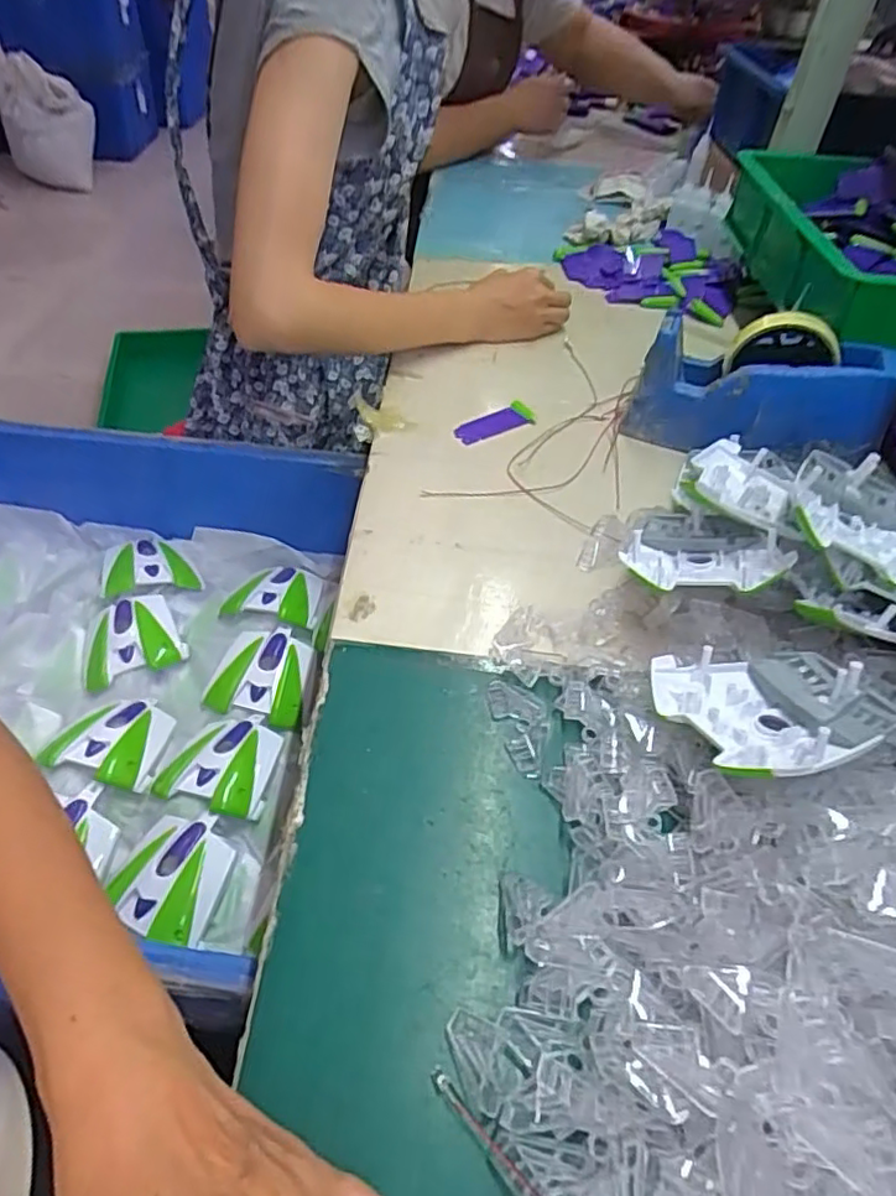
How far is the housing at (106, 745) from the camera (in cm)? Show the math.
Edge pixels: (44, 747), (152, 778)
Real size ≈ 9.4 cm
Size in pixels = sqrt((152 - 44)^2 + (778 - 747)^2) = 112 px
Focal length ≈ 720 px
Depth = focal length * real size / size in pixels = 720 * 9.4 / 112 = 60.4 cm
